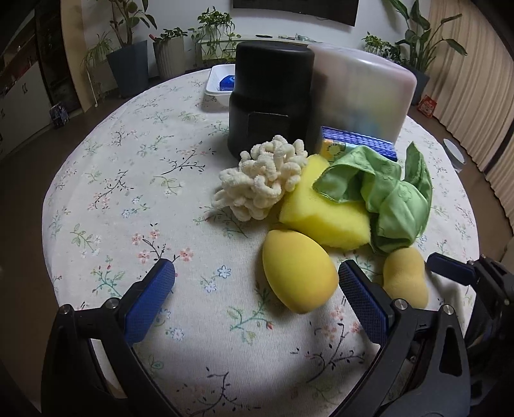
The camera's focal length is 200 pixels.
I need to know which of the white tray seen at (214, 85) and the yellow block sponge seen at (321, 212) is farther from the camera.

white tray

I'm curious how wide the yellow egg-shaped sponge seen at (299, 271) is. I need it in centimeters. A rough figure will do. Number only.

4

Tell me the distance from the camera to the yellow egg-shaped sponge seen at (299, 271). I need it in centimeters. A rough figure will do. Number only.

10

what depth is the round table seen at (128, 180) at
I need it in centimeters. A rough figure will do. Number only.

18

